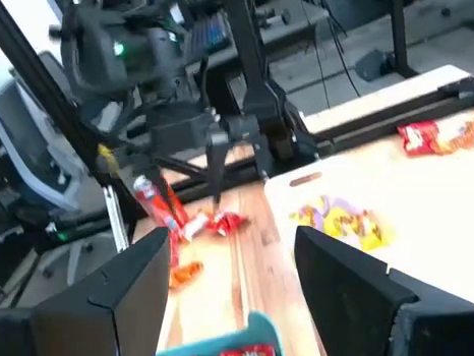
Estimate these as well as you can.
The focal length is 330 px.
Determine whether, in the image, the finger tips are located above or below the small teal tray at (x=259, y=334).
In the image, the finger tips are above the small teal tray at (x=259, y=334).
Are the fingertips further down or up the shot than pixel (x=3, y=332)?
The fingertips are further up in the shot.
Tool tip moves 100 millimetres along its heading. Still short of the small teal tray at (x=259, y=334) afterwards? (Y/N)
Y.
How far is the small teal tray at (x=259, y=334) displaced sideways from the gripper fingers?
My estimate is 5.0 centimetres to the right.
